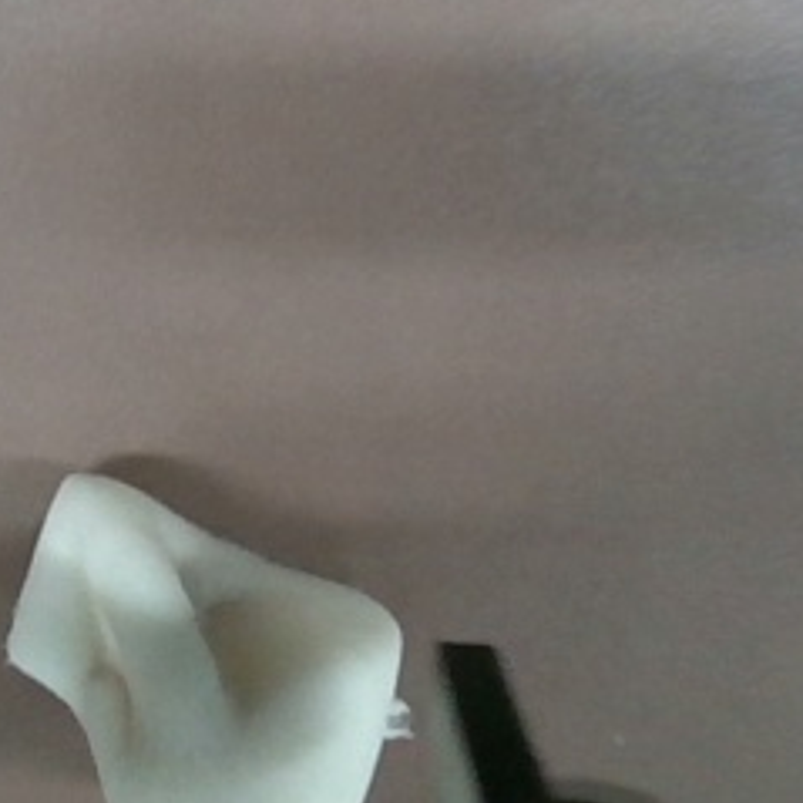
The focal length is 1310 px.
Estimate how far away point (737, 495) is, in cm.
21.3
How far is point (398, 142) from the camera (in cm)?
20.1
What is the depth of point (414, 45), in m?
0.199
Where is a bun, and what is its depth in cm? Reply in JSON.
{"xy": [199, 717], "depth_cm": 18.1}
